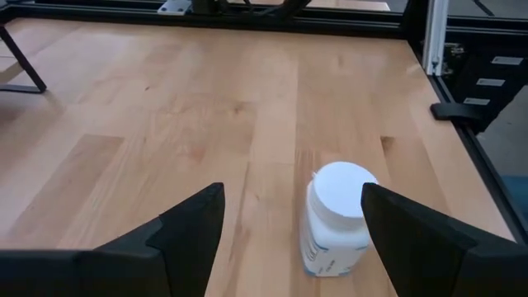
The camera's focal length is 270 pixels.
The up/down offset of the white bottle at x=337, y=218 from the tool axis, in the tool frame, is 3 centimeters down.
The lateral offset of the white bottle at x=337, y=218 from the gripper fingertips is 3 centimeters to the right.
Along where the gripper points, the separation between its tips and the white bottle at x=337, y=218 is 3 centimeters.
